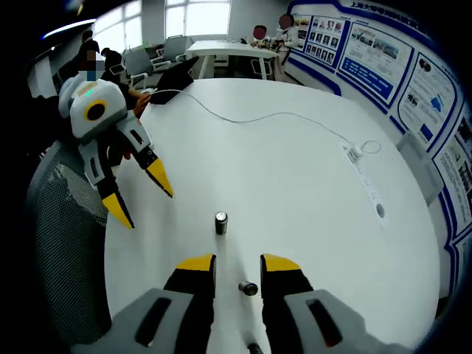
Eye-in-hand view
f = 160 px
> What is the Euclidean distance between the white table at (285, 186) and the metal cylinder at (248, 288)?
19.5cm
